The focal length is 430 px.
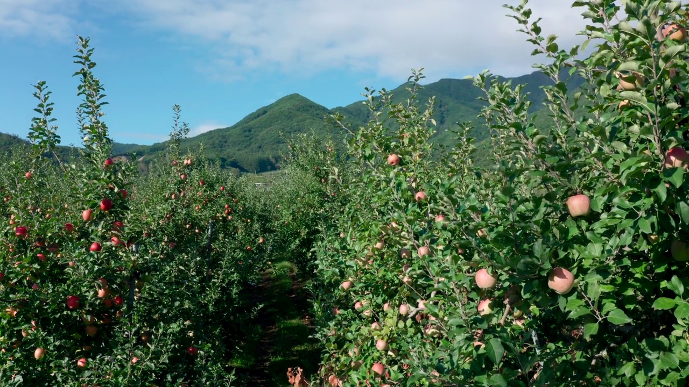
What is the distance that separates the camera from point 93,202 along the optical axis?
3.95 metres

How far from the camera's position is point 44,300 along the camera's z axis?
3664 mm

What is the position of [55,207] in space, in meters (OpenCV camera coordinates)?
(-3.33, 0.16, 4.97)

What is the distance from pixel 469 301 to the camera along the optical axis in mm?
2744

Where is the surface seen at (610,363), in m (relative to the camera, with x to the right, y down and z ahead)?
(1.16, 0.74, 1.88)

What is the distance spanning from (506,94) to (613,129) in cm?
48

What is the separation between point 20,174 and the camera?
5867 millimetres

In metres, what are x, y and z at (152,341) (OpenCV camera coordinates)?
(-1.97, 1.52, 4.42)

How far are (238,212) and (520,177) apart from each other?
29.3ft

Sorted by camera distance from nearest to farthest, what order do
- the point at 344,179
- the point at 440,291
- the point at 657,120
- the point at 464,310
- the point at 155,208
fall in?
1. the point at 657,120
2. the point at 464,310
3. the point at 440,291
4. the point at 155,208
5. the point at 344,179

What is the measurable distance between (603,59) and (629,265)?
0.88 metres

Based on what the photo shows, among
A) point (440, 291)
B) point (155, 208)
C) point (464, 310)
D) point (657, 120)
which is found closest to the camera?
point (657, 120)

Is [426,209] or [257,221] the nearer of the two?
[426,209]

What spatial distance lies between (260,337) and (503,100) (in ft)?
26.1

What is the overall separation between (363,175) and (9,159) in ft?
64.7

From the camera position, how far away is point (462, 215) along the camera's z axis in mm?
2055

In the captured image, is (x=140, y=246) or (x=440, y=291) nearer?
(x=440, y=291)

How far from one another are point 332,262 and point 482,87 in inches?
111

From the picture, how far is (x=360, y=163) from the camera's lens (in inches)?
151

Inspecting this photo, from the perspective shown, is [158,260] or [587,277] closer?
[587,277]

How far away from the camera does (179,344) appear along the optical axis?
485 cm

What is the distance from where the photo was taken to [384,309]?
3.73 meters

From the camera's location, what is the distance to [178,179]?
7.75 m
